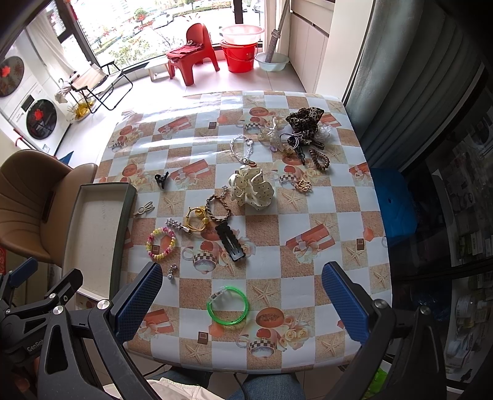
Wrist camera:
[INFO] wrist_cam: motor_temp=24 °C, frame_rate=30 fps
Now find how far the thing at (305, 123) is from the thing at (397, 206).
17.9 inches
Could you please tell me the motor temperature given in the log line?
24 °C
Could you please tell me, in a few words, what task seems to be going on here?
Sorting or tidying accessories on a table
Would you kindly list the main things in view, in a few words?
Table, bracelets, hair accessories, tray, brown chair, red chair, red bucket, washing machine, grippers
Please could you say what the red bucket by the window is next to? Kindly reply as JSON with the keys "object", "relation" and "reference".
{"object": "red bucket", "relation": "next to", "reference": "red chair"}
